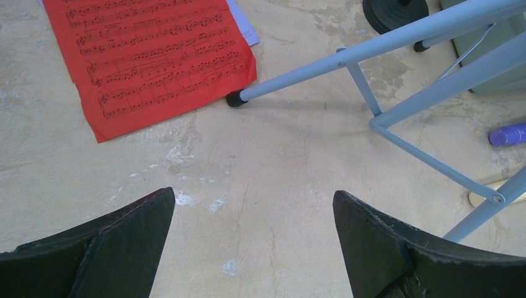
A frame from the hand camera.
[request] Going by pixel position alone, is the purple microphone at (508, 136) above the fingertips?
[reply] yes
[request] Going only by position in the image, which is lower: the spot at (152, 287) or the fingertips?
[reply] the spot at (152, 287)
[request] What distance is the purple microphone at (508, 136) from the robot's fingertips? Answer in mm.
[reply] 434 mm
